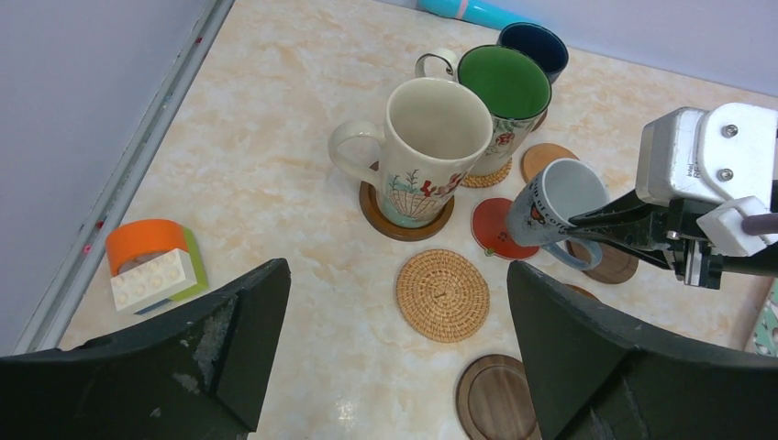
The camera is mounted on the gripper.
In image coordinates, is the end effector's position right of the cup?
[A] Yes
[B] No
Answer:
[B]
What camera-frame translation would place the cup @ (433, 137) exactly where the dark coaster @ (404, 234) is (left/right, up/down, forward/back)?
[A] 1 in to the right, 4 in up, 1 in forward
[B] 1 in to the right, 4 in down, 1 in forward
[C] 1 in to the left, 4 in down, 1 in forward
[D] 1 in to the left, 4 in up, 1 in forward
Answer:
[C]
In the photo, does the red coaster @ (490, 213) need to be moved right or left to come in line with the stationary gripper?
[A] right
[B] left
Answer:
[B]
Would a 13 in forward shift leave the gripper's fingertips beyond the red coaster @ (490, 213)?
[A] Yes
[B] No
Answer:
[A]
